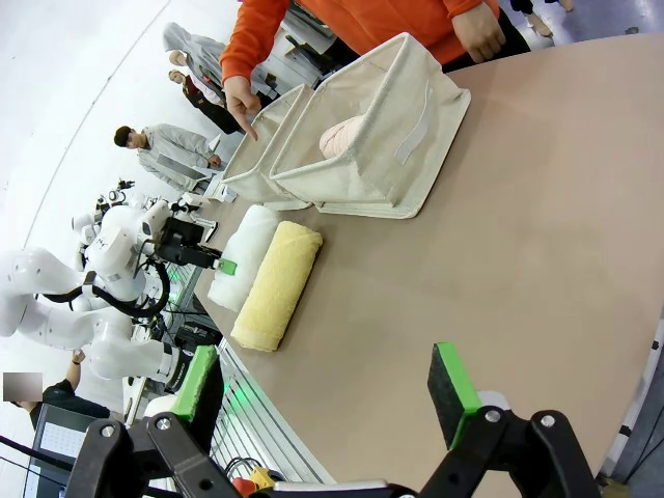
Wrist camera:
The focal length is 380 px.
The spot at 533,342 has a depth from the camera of 27.8 centimetres.
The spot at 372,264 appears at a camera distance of 49.7 centimetres.
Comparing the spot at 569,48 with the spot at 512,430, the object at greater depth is the spot at 569,48.
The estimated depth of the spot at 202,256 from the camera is 69.3 centimetres.
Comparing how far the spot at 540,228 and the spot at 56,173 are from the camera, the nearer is the spot at 540,228.
